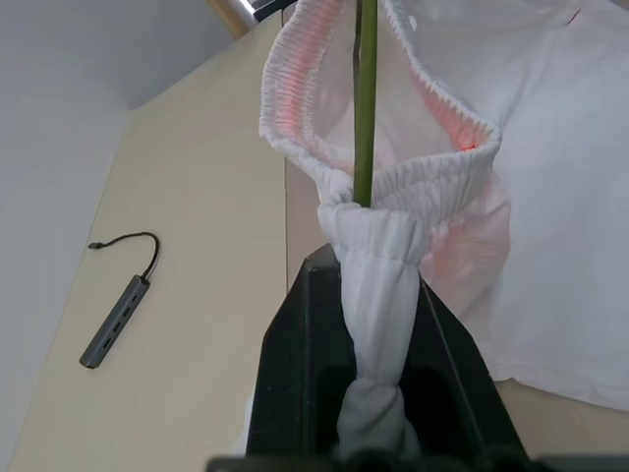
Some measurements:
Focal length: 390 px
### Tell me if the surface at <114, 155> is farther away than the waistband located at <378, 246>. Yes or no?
Yes.

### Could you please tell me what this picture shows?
A dark gripper holds a bunched piece of white elasticated fabric with a green stick-like object in front of it, above a pale table with a small grey USB hub on it.

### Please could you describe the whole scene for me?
A dark gripper at the bottom of the view is holding white fabric with a gathered elastic edge, and a thin green upright object runs down into view from the top. To the left, a grey hub with a short black cable lies on a pale tabletop. More white cloth is spread out on the right.

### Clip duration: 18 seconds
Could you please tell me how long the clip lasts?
18 seconds

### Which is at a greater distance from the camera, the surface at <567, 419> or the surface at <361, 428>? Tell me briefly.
It would be the surface at <567, 419>.

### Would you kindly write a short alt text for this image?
A gripper holding gathered white elastic fabric above a light-coloured table.

